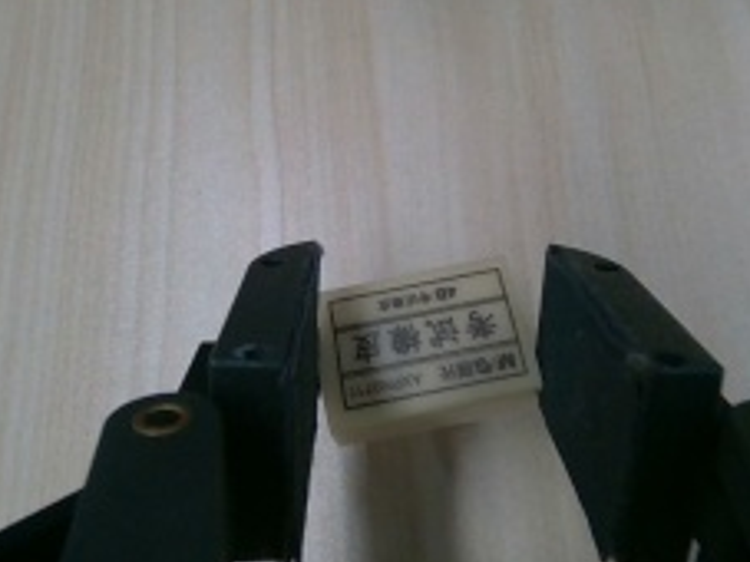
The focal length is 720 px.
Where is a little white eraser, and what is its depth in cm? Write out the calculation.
Position in the image: (424, 338)
Opposite edges: (409, 275), (438, 424)
Size in pixels = √((438 - 409)² + (424 - 275)²) = 152 px
Actual size ≈ 2.6 cm
Depth = focal length × actual size / size in pixels = 720 × 2.6 / 152 = 12.3 cm
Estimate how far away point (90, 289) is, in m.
0.147
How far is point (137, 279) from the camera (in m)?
0.147
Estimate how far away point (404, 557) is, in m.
0.122
